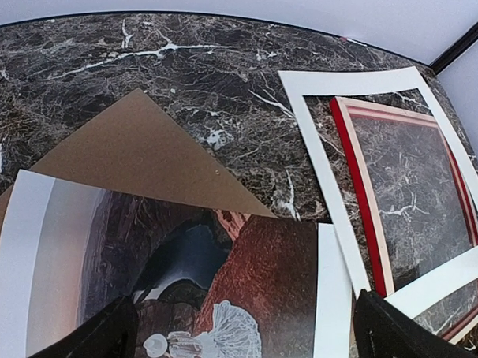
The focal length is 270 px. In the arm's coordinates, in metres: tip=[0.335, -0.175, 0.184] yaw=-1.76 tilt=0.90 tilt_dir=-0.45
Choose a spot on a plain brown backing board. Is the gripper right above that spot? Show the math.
Plain brown backing board: pixel (132, 151)
Where the gripper would land: (190, 298)
Gap right in the image ≈ -0.072 m
Gap up in the image ≈ 0.148 m
Image right, in the arm's axes = (cos(yaw), sin(yaw)) = (cos(-1.76), sin(-1.76)) = (-0.188, -0.982)
Image up, in the arm's axes = (-sin(yaw), cos(yaw)) = (0.982, -0.188)
Move = gap right × image right + gap up × image up = -0.072 × (-0.188, -0.982) + 0.148 × (0.982, -0.188) = (0.159, 0.043) m
Target = tip + move = (0.335, -0.175) + (0.159, 0.043) = (0.494, -0.132) m
Length of the move = √(0.159² + 0.043²) = 0.165 m
Lined up (within 0.02 m)? 0.165 ≥ 0.02, so no
